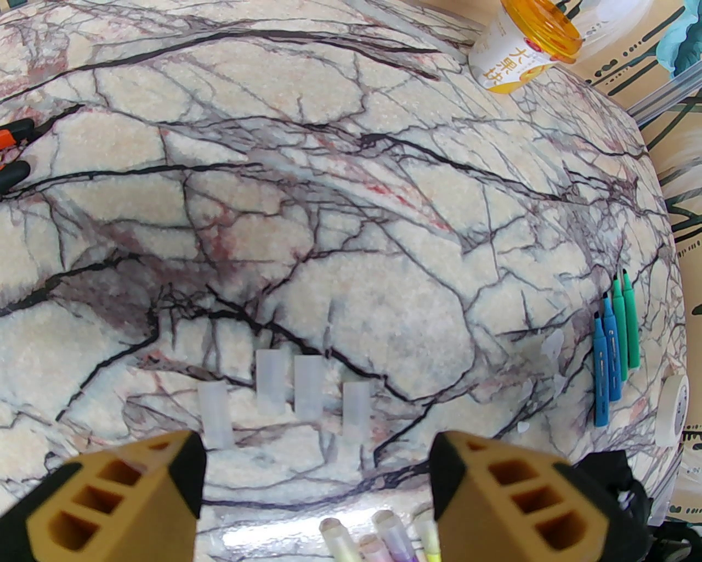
Sorting the teal pen located at (610, 322) and the pen cap located at (388, 526) by pixel x in descending order, which comes first, the pen cap located at (388, 526) or the teal pen located at (610, 322)? the teal pen
To bring the camera into contact with one of the teal pen located at (610, 322) or the pen cap located at (388, 526), which needs less travel? the pen cap
If depth is the z coordinate along the optical axis, pointing away from the lens, is the depth of the pen cap located at (388, 526) higher than that of the teal pen located at (610, 322)? no
Turn the picture a quarter turn counterclockwise: would the pen cap located at (388, 526) be below or above the teal pen located at (610, 322)? below
Nudging the dark green pen located at (617, 301) so it sits further from the image's vertical centre line means moving it which way, right or left? right
